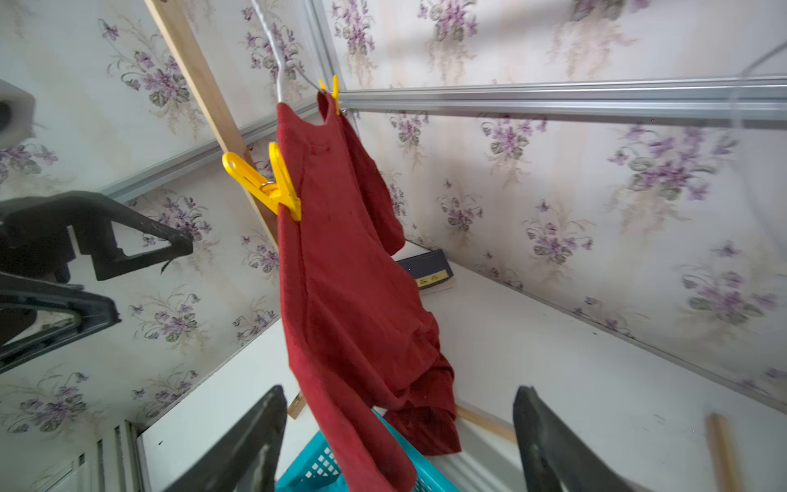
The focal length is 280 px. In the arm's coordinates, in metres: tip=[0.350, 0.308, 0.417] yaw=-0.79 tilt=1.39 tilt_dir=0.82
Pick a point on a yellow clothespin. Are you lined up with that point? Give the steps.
Yellow clothespin: pixel (274, 193)
Where the gripper would land if it went straight down: below the image
Offset right in the image ≈ -0.070 m
Offset up in the image ≈ 0.104 m
Image right, in the arm's axes = (cos(yaw), sin(yaw)) = (cos(-0.79), sin(-0.79)) = (0.704, -0.710)
Image up, in the arm's axes = (-sin(yaw), cos(yaw)) = (0.710, 0.704)
Move = offset right × image right + offset up × image up = -0.070 × (0.704, -0.710) + 0.104 × (0.710, 0.704) = (0.025, 0.123) m
Target = tip + move = (0.350, 0.308) + (0.025, 0.123) = (0.375, 0.431) m
Length of the move = √(0.025² + 0.123²) = 0.126 m
Lined up (within 0.02 m)? 0.126 ≥ 0.02, so no
